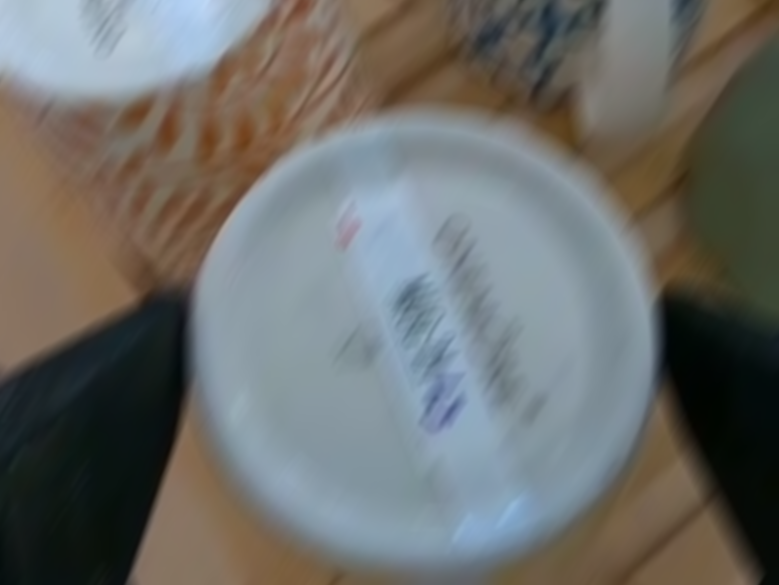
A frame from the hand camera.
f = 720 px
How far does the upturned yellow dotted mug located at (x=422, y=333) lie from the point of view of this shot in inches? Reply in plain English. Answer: I'd estimate 3.9in.
